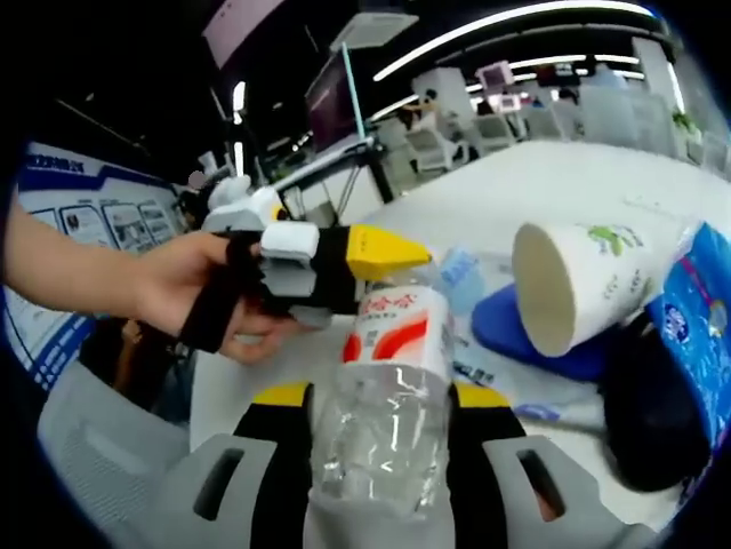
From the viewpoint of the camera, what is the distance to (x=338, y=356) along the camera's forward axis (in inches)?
7.49

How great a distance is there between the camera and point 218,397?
0.189 metres

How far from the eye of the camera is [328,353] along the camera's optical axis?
197mm

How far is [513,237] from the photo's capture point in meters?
0.234

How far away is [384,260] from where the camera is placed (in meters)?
0.126

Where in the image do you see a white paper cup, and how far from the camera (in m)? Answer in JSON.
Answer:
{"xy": [571, 280], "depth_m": 0.073}

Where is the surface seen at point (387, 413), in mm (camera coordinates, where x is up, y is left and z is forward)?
(-52, -4, 84)

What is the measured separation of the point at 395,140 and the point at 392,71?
166.5 centimetres

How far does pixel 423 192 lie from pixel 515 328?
0.434 meters

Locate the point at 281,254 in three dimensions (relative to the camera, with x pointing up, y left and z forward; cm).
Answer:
(1.4, 5.3, 12.8)

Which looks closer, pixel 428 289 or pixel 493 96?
pixel 428 289

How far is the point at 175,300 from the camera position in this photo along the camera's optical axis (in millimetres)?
129

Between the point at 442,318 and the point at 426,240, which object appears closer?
the point at 442,318

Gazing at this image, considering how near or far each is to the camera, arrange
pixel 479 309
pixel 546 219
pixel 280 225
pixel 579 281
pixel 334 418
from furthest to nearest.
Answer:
1. pixel 546 219
2. pixel 479 309
3. pixel 280 225
4. pixel 334 418
5. pixel 579 281

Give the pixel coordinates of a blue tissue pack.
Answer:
(697, 309)

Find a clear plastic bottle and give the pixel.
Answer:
[386, 402]

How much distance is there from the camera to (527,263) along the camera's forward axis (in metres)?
0.111

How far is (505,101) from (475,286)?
348.6 centimetres

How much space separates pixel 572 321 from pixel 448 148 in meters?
2.663

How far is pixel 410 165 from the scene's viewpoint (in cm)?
430.4

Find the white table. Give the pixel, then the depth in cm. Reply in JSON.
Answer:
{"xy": [548, 182], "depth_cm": 32.6}
